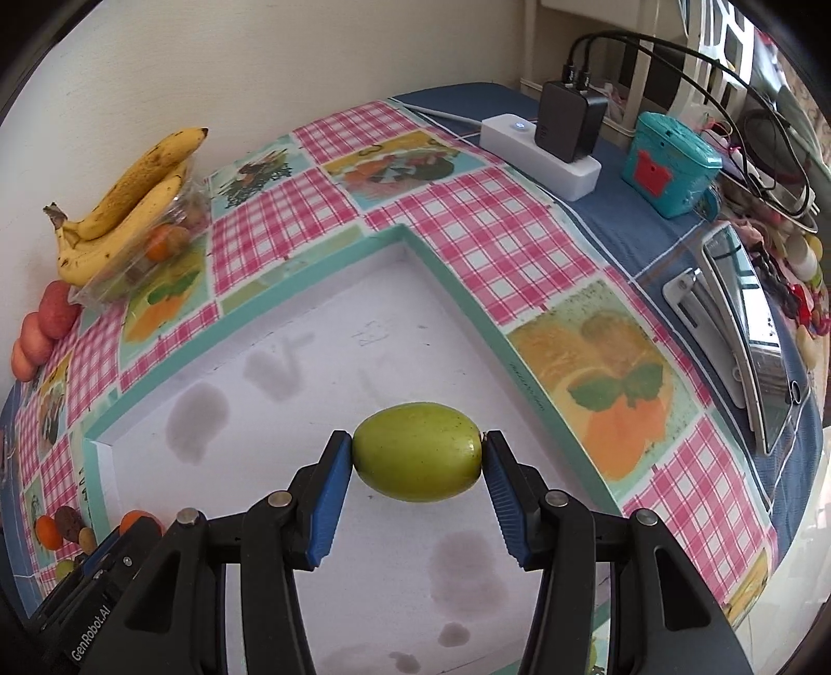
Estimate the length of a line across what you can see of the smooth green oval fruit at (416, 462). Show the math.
Actual size ≈ 3.7 cm
Endpoints: (416, 402), (416, 501)
Apparent size = 501 - 402 = 99 px
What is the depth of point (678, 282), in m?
0.168
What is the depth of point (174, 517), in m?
0.138
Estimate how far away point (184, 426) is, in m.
0.163
